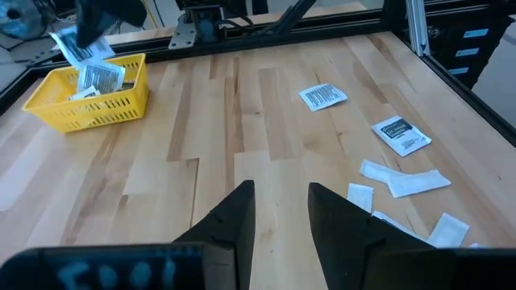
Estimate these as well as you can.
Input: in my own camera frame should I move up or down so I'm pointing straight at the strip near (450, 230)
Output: down
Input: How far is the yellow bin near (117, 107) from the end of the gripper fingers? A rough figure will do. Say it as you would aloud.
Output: thirty-five centimetres
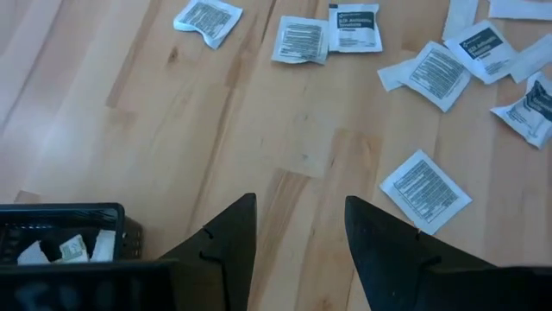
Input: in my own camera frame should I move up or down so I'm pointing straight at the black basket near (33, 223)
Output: down
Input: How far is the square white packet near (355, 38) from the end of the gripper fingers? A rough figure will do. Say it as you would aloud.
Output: twenty-two centimetres
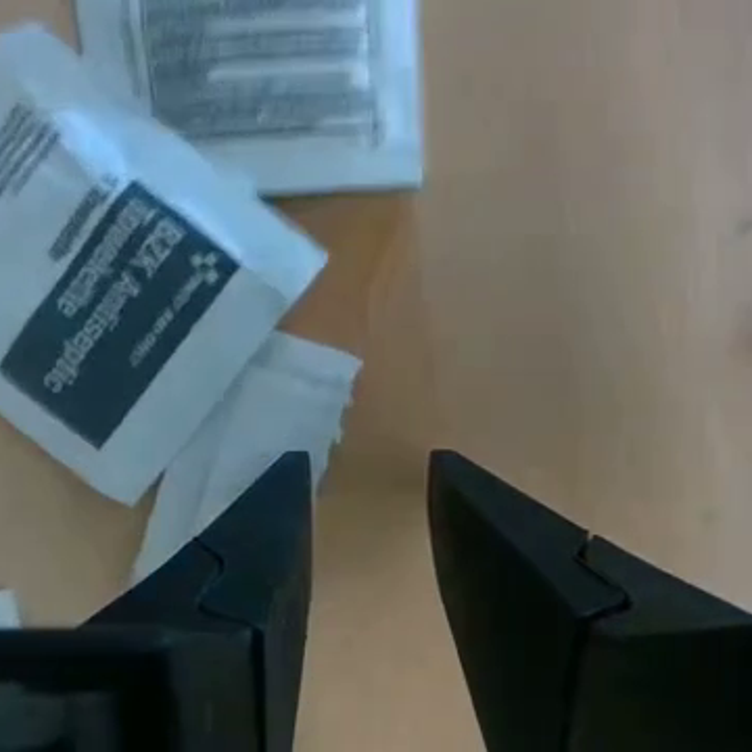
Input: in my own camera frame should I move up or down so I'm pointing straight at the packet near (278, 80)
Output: up
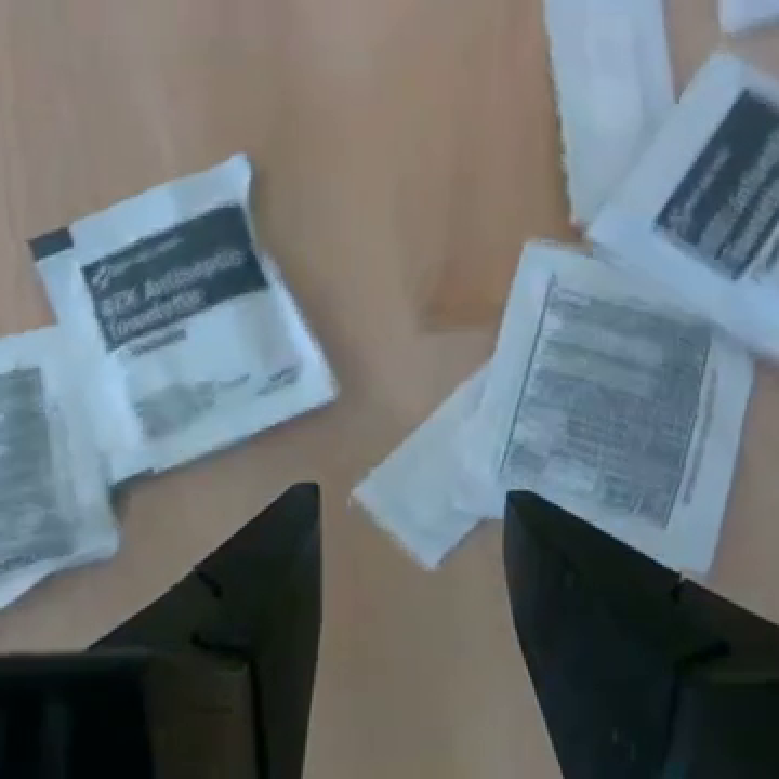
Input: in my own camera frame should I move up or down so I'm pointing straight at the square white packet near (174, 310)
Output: up
